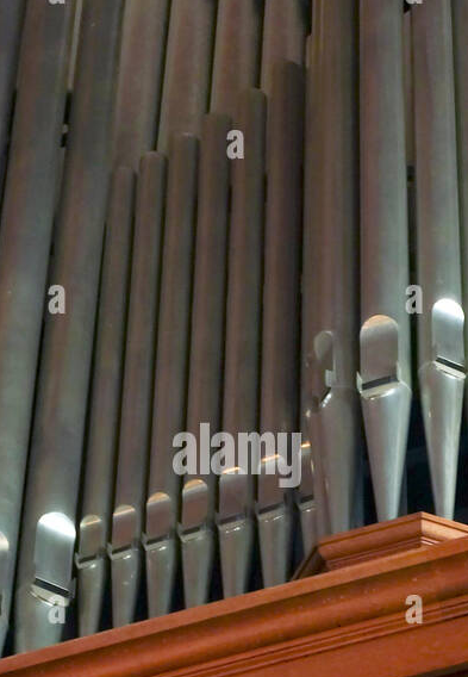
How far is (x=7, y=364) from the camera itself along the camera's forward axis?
750 cm

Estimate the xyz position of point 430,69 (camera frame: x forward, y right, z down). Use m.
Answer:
(7.81, 0.61, -0.83)

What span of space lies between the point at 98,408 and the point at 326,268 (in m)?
0.81

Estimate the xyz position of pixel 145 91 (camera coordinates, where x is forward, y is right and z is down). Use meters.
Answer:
(8.87, -0.31, -0.87)

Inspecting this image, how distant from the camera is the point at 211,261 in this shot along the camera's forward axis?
305 inches

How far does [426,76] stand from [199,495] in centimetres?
163

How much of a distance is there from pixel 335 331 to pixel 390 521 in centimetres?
88

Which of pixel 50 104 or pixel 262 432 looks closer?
pixel 262 432

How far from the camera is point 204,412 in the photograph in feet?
23.8

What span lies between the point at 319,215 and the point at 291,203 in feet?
1.07

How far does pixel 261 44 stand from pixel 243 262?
1512 millimetres

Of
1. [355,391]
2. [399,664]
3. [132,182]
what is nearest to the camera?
[399,664]

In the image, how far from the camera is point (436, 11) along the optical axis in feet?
26.5

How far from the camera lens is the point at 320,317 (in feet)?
23.5

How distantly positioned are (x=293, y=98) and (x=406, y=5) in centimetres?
49

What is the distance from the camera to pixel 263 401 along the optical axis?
7188mm

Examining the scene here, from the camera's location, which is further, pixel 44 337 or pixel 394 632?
pixel 44 337

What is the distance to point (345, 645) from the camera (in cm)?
581

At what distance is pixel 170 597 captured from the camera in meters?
6.92

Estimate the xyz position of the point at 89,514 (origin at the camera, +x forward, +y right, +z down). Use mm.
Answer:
(7139, -412, 501)

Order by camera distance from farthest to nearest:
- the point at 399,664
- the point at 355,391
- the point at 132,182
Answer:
the point at 132,182, the point at 355,391, the point at 399,664

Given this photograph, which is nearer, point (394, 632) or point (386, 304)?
point (394, 632)

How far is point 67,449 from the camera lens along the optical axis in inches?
286
